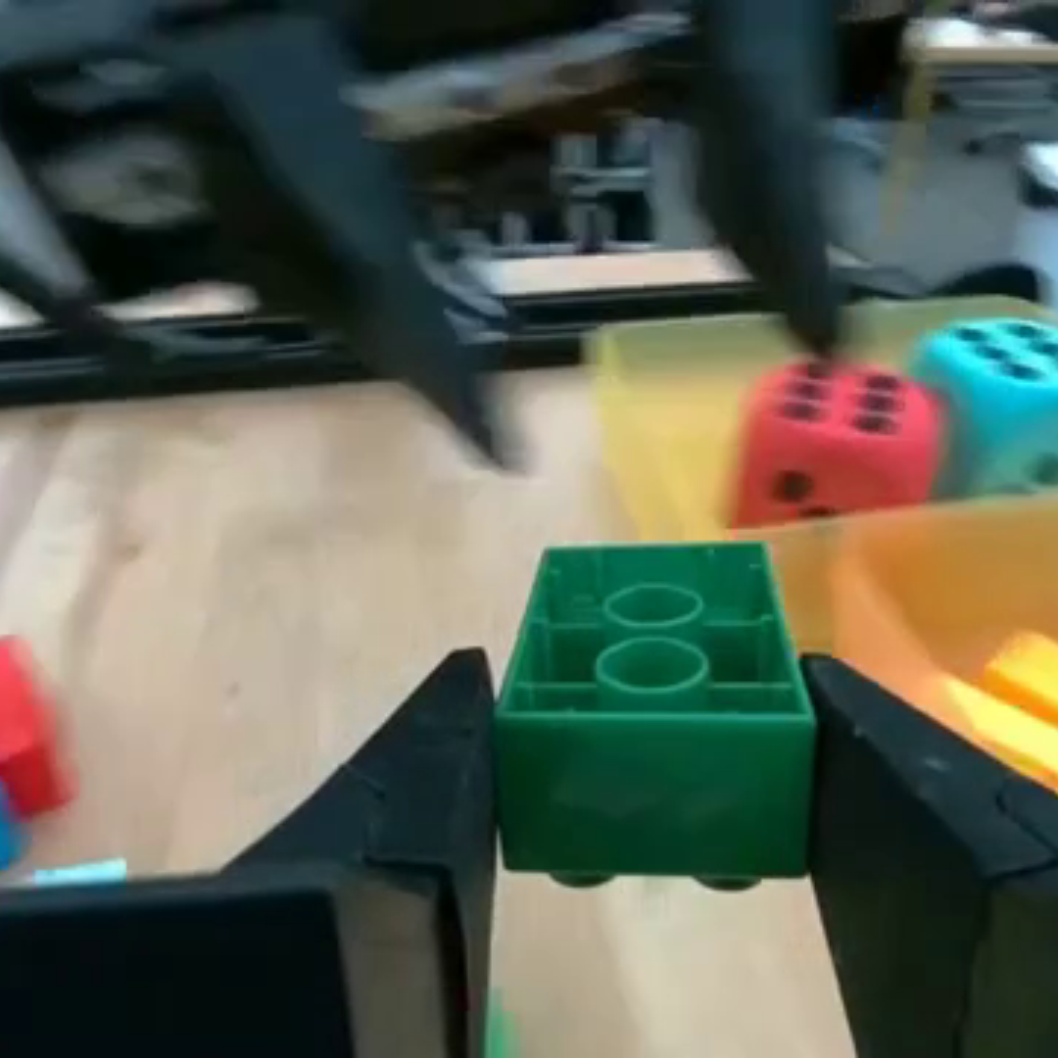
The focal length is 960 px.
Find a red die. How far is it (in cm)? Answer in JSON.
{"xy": [847, 424], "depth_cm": 38.4}
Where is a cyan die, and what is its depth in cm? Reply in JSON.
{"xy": [1030, 383], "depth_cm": 40.7}
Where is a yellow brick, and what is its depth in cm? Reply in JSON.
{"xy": [1041, 750], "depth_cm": 31.0}
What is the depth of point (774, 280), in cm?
16.4
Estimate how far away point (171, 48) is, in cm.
14.5
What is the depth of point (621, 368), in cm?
49.8
